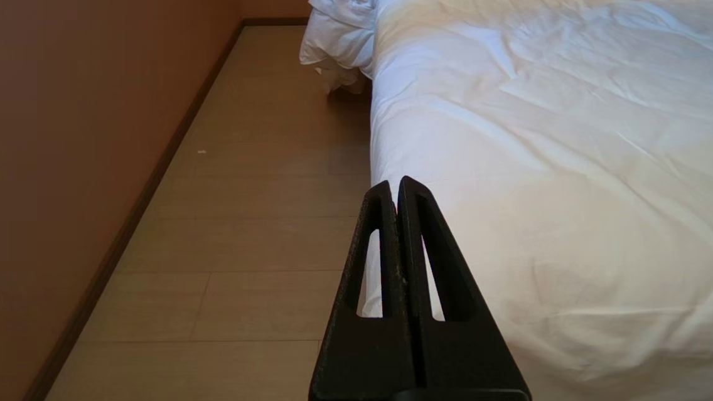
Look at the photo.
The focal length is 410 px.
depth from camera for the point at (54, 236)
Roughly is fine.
about 0.93 metres

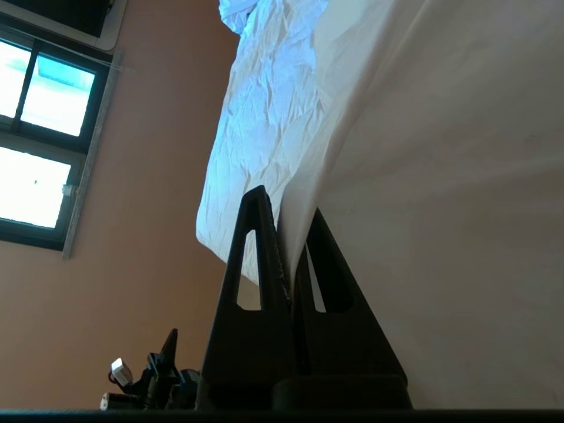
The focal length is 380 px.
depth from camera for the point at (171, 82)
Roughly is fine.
about 2.29 metres

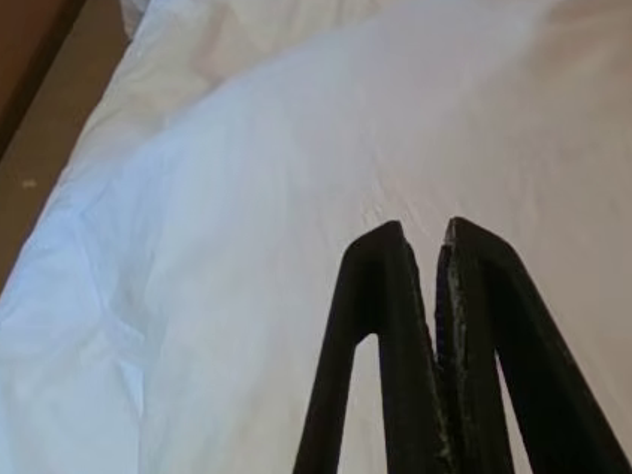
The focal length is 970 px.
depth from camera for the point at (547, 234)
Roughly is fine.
about 0.40 metres

